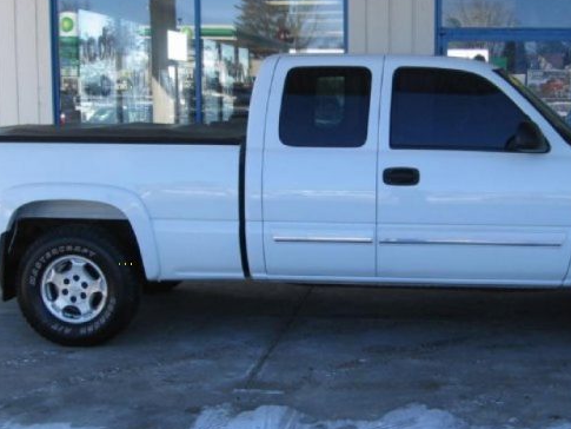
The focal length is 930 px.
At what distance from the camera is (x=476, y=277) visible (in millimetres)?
6043

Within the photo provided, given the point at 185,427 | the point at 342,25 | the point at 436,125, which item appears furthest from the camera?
the point at 342,25

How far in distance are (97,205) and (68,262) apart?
445 millimetres

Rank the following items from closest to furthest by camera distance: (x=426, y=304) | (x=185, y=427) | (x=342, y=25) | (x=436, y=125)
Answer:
(x=185, y=427), (x=436, y=125), (x=426, y=304), (x=342, y=25)

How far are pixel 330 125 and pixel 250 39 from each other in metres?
4.81

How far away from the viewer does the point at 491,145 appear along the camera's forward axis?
19.6 feet

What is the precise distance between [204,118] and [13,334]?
434 cm

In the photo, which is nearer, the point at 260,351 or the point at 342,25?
the point at 260,351

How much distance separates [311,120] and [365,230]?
32.1 inches

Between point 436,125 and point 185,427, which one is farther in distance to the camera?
point 436,125

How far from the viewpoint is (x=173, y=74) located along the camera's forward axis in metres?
10.9

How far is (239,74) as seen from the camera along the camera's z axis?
10.8 metres

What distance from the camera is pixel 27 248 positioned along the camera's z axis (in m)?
6.59

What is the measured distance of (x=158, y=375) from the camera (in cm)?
595

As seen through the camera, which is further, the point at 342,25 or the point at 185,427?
the point at 342,25

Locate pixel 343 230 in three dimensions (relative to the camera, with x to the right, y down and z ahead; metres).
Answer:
(0.38, 0.10, 6.06)

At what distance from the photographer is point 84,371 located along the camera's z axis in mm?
6044

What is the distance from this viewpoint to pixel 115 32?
1101cm

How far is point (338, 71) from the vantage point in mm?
6230

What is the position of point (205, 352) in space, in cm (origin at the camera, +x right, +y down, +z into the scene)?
(-54, 94, 644)

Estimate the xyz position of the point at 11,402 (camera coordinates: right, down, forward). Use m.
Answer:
(-1.57, 1.08, 5.49)

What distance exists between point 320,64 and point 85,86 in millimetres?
5567

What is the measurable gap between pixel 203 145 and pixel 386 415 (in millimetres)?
2189
